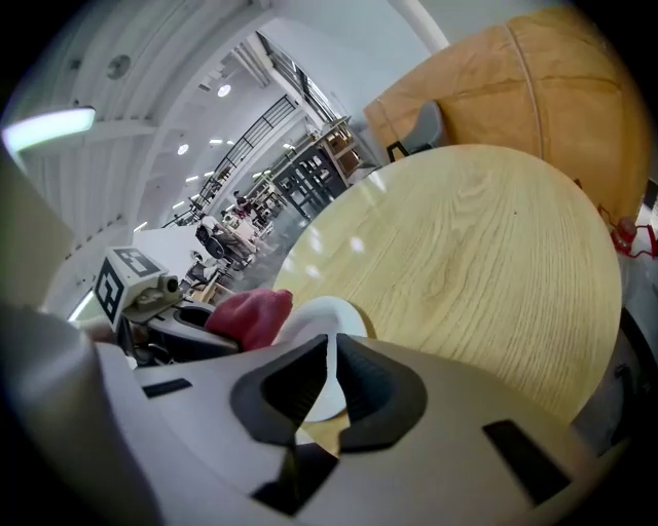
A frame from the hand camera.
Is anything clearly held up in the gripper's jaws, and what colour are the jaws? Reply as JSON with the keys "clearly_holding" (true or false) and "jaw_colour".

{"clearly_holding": false, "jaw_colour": "black"}

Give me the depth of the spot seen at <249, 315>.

It's 14.9 centimeters away.

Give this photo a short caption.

Gripper at a table in a large indoor space

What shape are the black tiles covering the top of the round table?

The round tabletop isn't covered in black tiles; it has a light wood-grain surface.

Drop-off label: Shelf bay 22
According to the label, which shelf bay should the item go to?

The item should go to shelf bay 22.

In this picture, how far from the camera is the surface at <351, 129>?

Its depth is about 160.1 centimeters.

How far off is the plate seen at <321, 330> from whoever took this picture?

It's 20.2 centimeters away.

